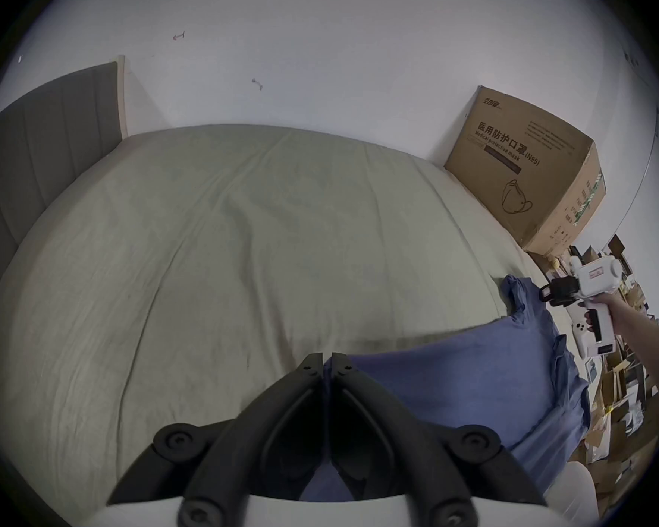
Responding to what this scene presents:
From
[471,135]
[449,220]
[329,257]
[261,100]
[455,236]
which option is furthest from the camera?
[471,135]

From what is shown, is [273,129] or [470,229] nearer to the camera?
[470,229]

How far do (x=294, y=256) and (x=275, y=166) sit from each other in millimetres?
269

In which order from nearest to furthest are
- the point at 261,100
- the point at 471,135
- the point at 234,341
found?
the point at 234,341
the point at 261,100
the point at 471,135

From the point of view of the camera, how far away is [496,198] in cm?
64.2

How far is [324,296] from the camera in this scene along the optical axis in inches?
9.00

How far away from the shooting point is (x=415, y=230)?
369mm

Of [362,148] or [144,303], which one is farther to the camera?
[362,148]

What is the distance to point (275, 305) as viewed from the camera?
208mm

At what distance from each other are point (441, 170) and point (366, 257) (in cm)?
81.8

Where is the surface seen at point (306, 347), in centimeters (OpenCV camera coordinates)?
(-2.1, 7.8, 18.6)

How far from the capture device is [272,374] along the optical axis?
0.162 m

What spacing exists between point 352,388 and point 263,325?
13.6 centimetres

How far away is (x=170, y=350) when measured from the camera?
14.7 cm

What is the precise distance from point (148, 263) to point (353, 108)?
0.847 m

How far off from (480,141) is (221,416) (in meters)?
1.150

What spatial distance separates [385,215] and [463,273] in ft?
0.581

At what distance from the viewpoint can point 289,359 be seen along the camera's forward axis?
175mm

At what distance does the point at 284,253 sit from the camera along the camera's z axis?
257 millimetres

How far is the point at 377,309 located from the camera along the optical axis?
234mm

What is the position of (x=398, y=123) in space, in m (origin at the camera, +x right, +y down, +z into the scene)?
(0.297, -0.602, 0.751)

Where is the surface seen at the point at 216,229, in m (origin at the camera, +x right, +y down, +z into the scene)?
(-0.152, -0.047, 0.259)

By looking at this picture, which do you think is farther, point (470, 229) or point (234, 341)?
point (470, 229)
